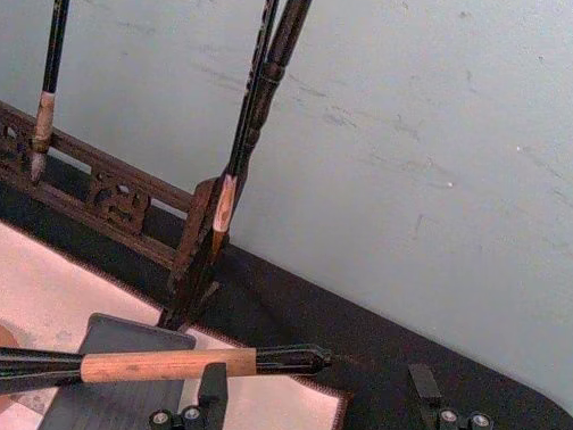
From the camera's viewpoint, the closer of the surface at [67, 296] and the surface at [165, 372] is the surface at [165, 372].
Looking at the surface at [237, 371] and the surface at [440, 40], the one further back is the surface at [440, 40].
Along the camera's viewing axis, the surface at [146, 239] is 33.1 cm out.
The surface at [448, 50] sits 38.0 cm from the camera.
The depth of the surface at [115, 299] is 35.0 cm.
